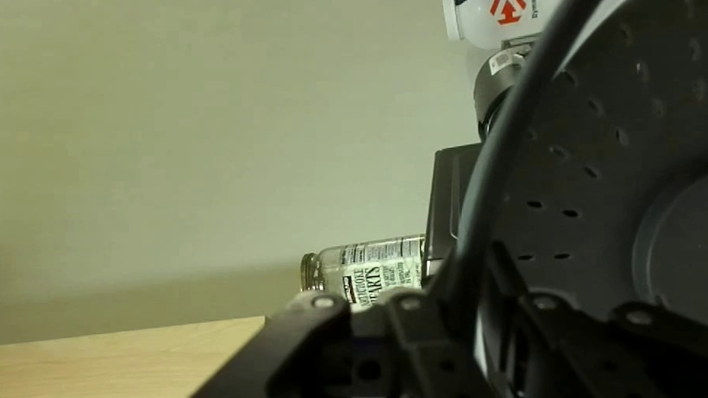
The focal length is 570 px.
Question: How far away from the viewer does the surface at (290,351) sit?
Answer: It's roughly 10.8 centimetres from the lens.

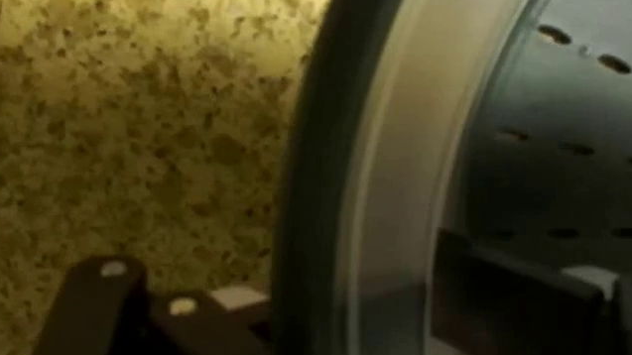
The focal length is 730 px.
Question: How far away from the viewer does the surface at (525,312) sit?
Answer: It's roughly 12.6 centimetres from the lens.

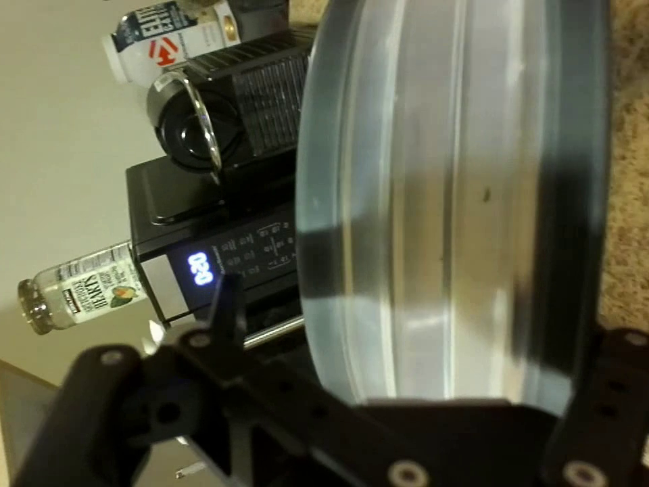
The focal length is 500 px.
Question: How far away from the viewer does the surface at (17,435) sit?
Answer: It's roughly 69.8 centimetres from the lens.

